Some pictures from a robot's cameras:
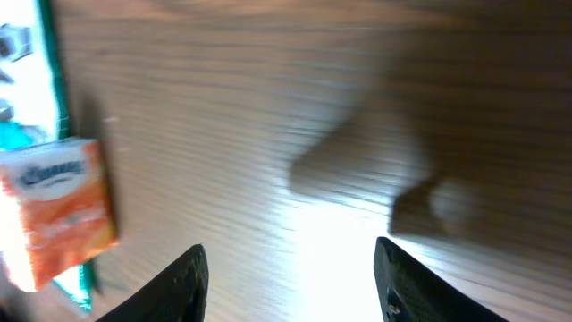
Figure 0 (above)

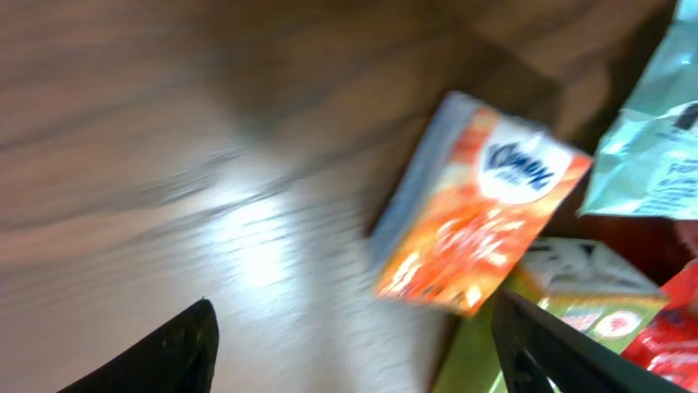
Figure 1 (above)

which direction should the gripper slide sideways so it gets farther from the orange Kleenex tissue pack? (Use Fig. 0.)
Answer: right
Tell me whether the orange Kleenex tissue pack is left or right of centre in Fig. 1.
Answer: right
